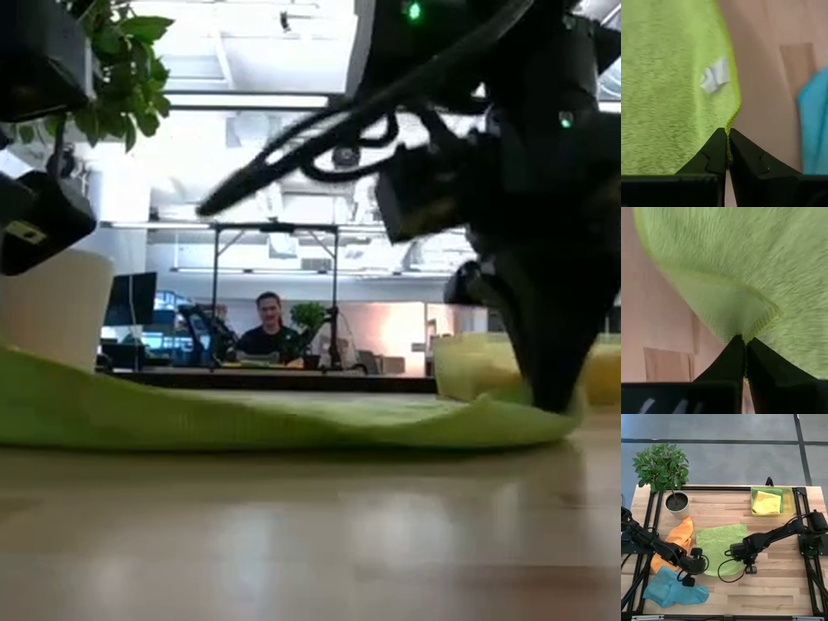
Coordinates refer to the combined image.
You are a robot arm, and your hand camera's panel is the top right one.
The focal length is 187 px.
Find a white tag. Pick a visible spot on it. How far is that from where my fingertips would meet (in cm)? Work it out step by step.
Where the fingertips would meet: pixel (729, 137), depth: about 11.0 cm
White tag: pixel (714, 75), depth: about 14.4 cm
Ahead = object depth - fingertip depth = 14.4 - 11.0 = 3.4 cm
Right of the fingertips: about -0.8 cm
Down from the fingertips: about -4.2 cm
Total distance = sqrt(ahead^2 + right^2 + down^2) = sqrt(3.4^2 + (-0.8)^2 + (-4.2)^2) = 5.5 cm
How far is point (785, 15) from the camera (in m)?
0.168
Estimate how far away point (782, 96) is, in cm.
15.6
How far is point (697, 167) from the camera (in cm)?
6.2
